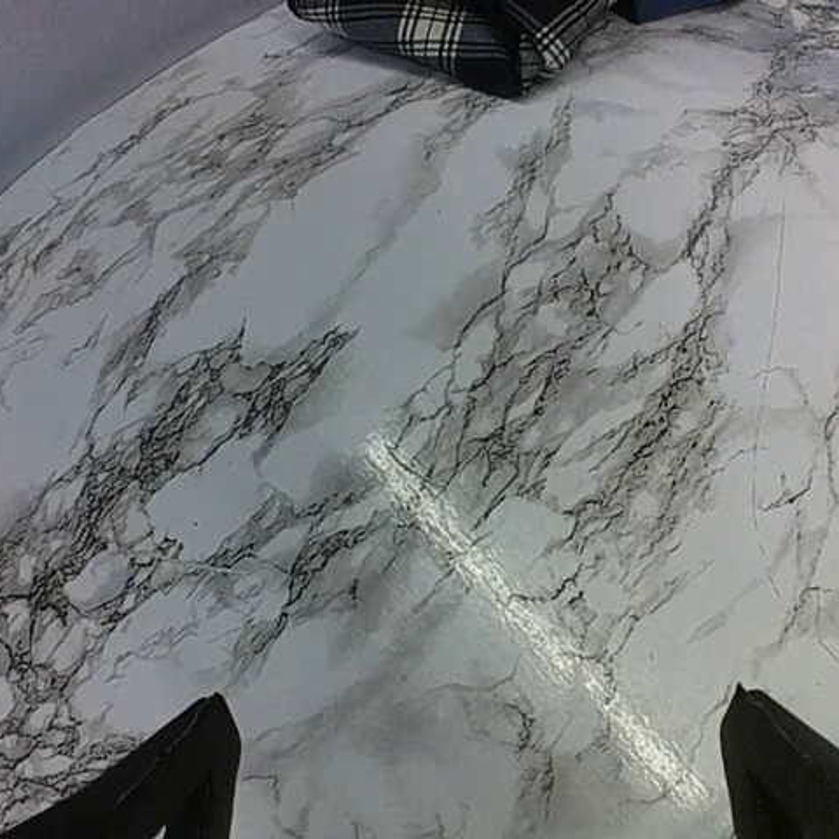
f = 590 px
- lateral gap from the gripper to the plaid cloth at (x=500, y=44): Right by 0.5 inches.
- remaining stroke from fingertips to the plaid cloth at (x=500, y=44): 11.6 inches.
